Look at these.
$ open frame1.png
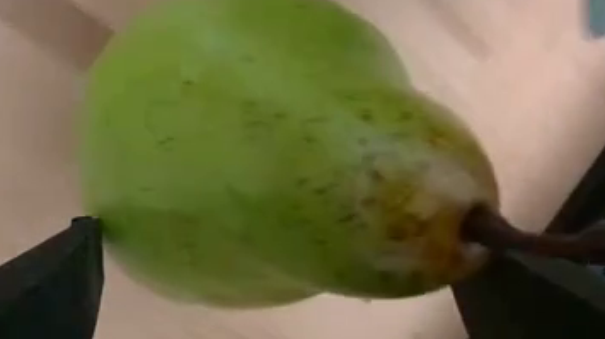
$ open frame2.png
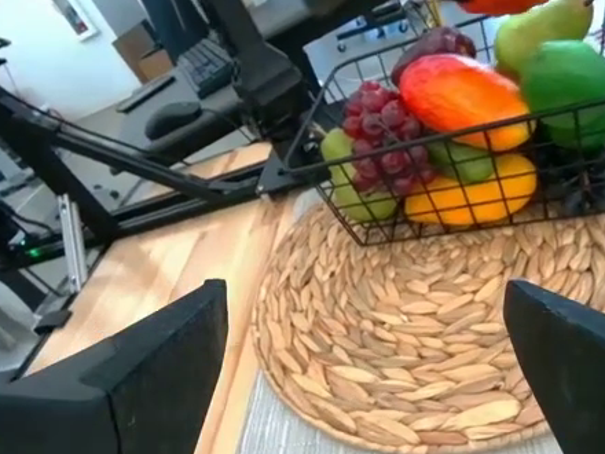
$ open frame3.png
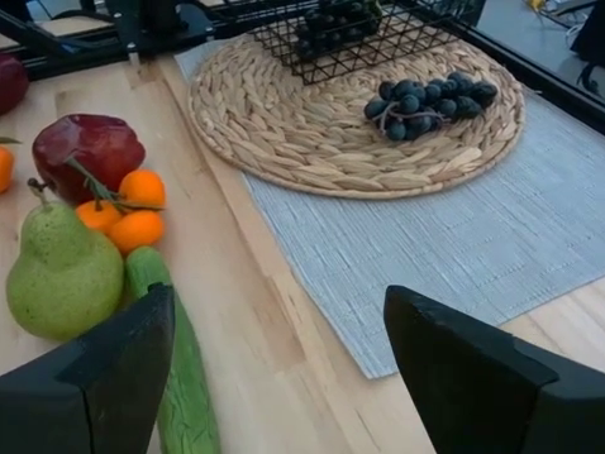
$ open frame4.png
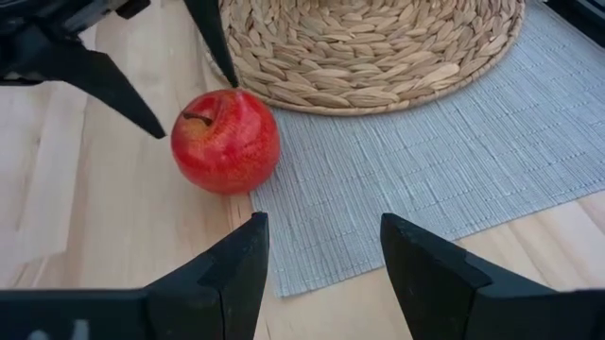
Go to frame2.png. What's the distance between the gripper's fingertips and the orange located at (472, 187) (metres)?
Approximately 0.280 m

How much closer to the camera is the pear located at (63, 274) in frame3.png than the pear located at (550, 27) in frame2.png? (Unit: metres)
0.112 m

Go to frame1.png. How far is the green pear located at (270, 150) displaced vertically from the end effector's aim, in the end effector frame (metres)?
Up: 0.025 m

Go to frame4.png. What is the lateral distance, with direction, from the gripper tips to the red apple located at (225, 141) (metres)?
Left: 0.061 m

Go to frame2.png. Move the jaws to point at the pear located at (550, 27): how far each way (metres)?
Right: 0.169 m / up: 0.077 m

